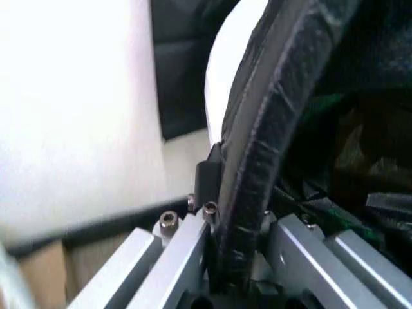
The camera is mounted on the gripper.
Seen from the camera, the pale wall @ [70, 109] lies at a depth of 30.1 centimetres.
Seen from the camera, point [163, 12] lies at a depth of 26.7 centimetres.
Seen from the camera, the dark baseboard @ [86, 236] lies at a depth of 44.6 centimetres.
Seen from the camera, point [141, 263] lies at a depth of 7.2 centimetres.
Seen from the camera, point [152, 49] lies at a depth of 30.4 centimetres.
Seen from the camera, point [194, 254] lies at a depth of 7.4 centimetres.
